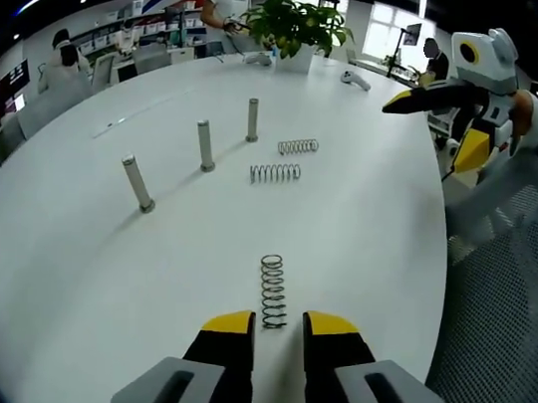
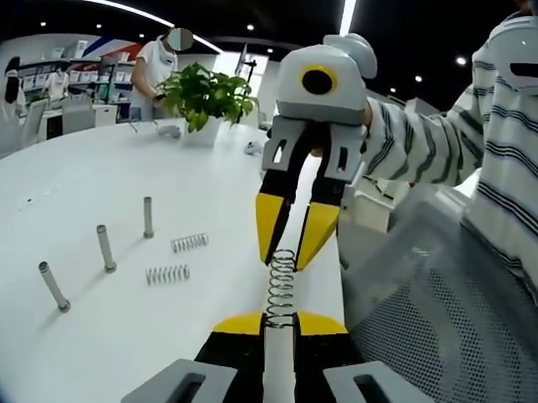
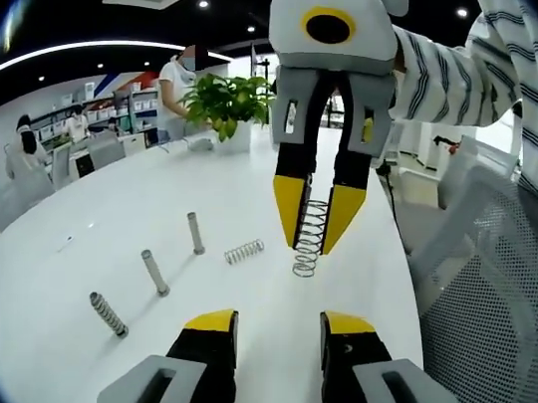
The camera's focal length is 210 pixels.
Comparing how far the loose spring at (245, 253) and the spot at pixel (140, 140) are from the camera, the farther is the spot at pixel (140, 140).
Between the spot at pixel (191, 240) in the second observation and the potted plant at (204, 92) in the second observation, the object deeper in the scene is the potted plant at (204, 92) in the second observation.
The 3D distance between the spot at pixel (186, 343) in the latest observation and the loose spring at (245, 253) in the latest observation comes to 20 centimeters.
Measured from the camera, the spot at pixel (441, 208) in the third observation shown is 96 centimeters away.
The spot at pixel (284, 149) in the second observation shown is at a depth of 17 centimeters.
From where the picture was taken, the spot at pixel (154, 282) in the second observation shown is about 20 centimeters away.
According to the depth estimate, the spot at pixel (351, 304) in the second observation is 26 centimeters from the camera.
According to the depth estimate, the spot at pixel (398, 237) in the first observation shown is 18 centimeters from the camera.
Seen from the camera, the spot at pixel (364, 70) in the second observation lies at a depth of 14 centimeters.
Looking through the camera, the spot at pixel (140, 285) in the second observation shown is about 19 centimeters away.
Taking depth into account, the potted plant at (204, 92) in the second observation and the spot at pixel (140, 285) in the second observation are 68 centimeters apart.
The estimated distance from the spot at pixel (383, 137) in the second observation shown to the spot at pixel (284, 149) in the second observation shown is 14 centimeters.
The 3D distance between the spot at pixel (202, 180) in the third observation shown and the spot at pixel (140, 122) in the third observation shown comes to 565 centimeters.
